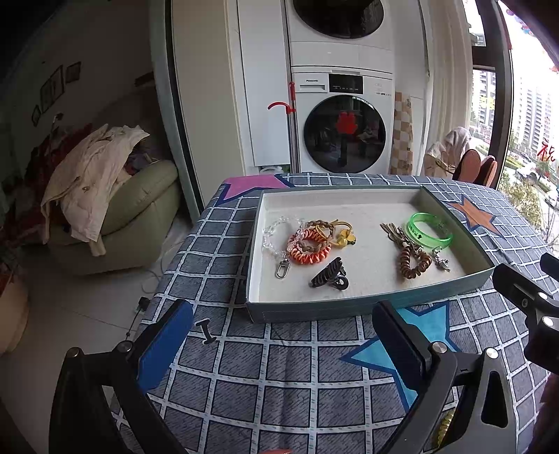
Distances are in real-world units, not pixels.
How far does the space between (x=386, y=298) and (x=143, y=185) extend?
0.92 m

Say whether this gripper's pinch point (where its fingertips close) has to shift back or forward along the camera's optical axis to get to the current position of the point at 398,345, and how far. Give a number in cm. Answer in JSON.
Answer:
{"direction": "back", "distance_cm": 5.8}

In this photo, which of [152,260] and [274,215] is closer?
[274,215]

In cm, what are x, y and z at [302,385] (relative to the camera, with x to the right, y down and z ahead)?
(1.6, 11.7, 14.2)

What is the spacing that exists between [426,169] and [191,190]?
1.24 metres

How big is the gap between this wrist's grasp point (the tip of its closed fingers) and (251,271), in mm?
82

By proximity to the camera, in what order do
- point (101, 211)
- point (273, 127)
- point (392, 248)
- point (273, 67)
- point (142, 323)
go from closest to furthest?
point (142, 323) < point (392, 248) < point (101, 211) < point (273, 67) < point (273, 127)

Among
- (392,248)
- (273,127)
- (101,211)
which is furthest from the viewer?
(273,127)

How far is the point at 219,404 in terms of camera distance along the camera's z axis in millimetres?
132

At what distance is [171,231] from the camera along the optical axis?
120.1 centimetres

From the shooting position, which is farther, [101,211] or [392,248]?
[101,211]

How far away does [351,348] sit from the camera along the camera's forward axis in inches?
6.47

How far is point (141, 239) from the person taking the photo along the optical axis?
2.617 ft

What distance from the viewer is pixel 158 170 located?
0.86 meters

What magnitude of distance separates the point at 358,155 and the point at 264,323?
48.57 inches

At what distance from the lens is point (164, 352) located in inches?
2.78

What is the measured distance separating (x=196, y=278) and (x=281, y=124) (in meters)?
1.13

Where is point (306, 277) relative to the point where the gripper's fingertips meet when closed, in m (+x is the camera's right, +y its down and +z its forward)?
(0.027, 0.007, 0.101)

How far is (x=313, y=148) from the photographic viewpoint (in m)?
1.17

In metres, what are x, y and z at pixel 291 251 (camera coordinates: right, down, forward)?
(0.011, 0.014, 0.253)

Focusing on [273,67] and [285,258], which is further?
[273,67]

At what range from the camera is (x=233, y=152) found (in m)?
0.93

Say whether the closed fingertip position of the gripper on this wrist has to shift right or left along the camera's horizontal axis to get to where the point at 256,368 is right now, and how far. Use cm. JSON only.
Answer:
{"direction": "left", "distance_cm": 2.1}

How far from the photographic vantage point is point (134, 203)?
2.315ft

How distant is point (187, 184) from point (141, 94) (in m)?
0.86

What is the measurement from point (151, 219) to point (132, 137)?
462 mm

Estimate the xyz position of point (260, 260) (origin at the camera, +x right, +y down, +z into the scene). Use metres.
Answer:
(-0.026, 0.026, 0.256)
